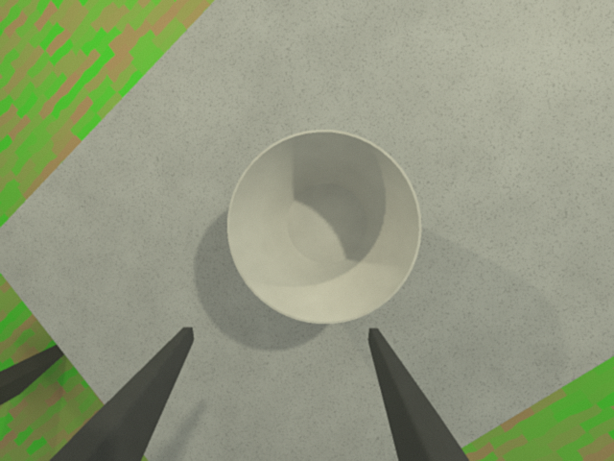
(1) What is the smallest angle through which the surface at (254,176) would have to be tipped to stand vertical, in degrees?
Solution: 25 degrees
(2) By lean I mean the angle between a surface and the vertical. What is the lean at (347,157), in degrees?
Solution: 27 degrees
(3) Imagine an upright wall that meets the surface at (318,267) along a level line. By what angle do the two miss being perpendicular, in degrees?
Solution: 60 degrees
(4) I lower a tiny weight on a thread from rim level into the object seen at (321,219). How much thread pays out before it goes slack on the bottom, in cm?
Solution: 7.5 centimetres
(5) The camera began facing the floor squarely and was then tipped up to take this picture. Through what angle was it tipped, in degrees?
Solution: 9 degrees
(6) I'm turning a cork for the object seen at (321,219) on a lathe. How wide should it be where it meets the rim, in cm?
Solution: 16.9 centimetres
